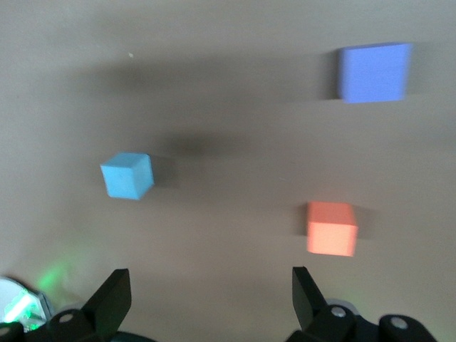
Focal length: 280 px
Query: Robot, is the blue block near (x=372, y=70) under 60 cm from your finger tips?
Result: yep
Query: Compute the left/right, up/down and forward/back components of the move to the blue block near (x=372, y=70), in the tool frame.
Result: 17.2 cm to the right, 15.5 cm up, 15.9 cm forward
